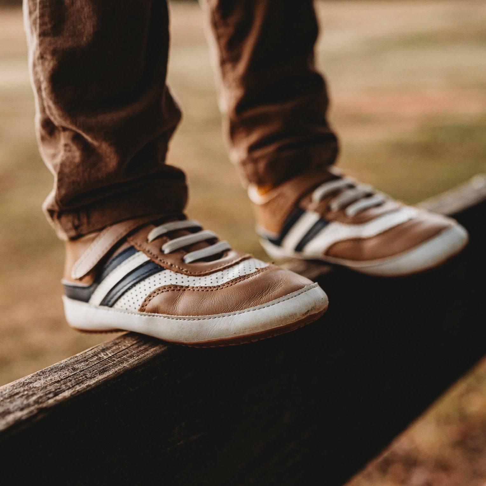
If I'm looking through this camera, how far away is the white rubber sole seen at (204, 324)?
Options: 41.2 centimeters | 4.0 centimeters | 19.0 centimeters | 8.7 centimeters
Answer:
41.2 centimeters
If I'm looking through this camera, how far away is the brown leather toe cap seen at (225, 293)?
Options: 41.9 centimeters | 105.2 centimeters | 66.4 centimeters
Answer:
41.9 centimeters
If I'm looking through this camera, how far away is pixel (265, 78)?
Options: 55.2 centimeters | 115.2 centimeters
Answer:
55.2 centimeters
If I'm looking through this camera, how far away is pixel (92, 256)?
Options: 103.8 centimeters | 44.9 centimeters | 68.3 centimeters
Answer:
44.9 centimeters
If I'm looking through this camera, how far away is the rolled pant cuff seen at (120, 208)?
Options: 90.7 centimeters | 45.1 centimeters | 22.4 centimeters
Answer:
45.1 centimeters
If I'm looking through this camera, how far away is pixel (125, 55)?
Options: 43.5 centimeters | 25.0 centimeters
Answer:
43.5 centimeters
